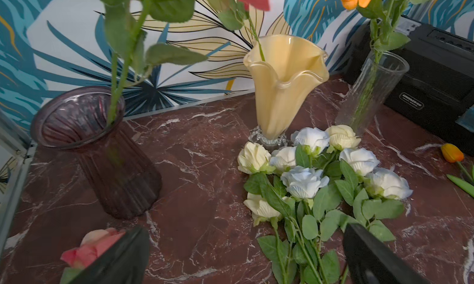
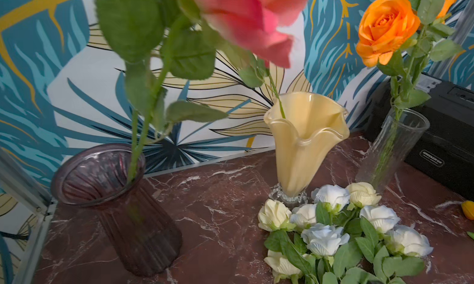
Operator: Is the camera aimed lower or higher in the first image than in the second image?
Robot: Lower
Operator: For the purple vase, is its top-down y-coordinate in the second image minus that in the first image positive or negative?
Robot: Positive
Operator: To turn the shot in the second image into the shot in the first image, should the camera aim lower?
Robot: Yes
